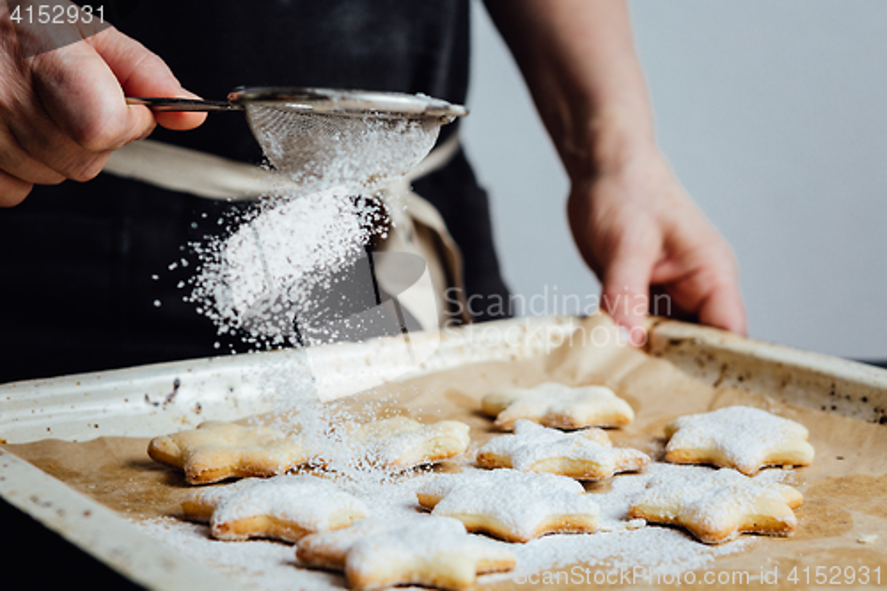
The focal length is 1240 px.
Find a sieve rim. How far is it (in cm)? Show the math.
Location: (348, 102)
Edges: (229, 94), (467, 110)
Apparent span = sqrt((467 - 229)^2 + (110 - 94)^2) = 239 px
Real span: about 8.7 cm
Depth = focal length * real span / apparent span = 1240 * 8.7 / 239 = 45.1 cm
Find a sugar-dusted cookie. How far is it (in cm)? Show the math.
Location: (405, 552)
Edges: (298, 549), (513, 556)
Apparent span = sqrt((513 - 298)^2 + (556 - 549)^2) = 215 px
Real span: about 6.9 cm
Depth = focal length * real span / apparent span = 1240 * 6.9 / 215 = 39.8 cm
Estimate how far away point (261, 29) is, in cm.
66.0
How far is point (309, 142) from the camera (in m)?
0.500
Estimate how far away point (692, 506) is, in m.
0.442
